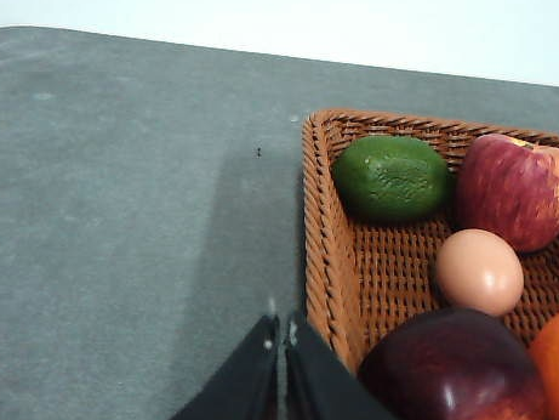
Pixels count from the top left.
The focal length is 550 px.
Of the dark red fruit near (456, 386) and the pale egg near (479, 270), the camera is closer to the dark red fruit.
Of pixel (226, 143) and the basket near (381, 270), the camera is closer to the basket near (381, 270).
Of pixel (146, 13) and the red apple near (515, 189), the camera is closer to the red apple near (515, 189).
